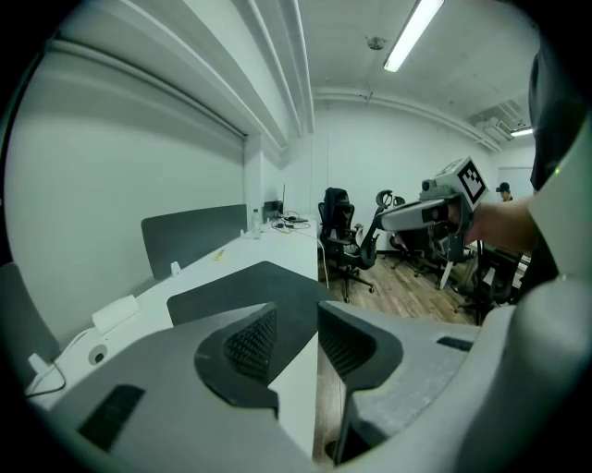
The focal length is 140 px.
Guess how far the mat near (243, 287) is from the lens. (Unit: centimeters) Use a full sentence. From the viewpoint of this photo, the mat near (243, 287) is 45.3 cm away.
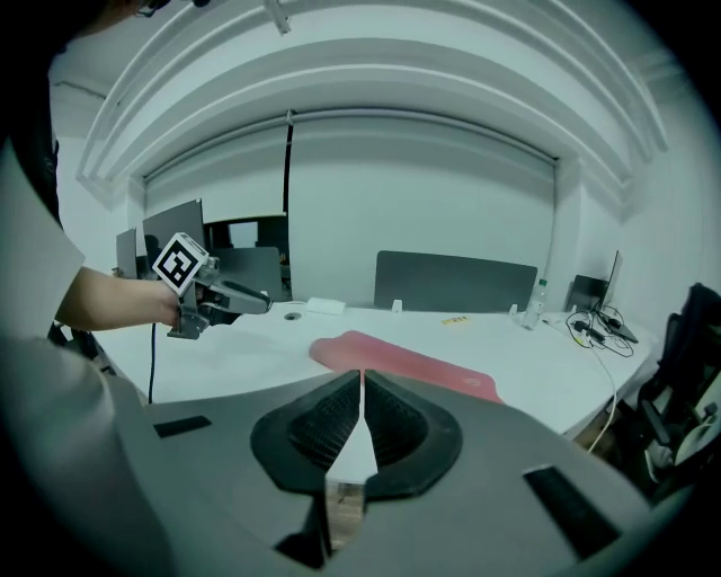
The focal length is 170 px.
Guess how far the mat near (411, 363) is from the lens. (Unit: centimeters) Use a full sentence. From the viewpoint of this photo, the mat near (411, 363) is 41.2 cm away.
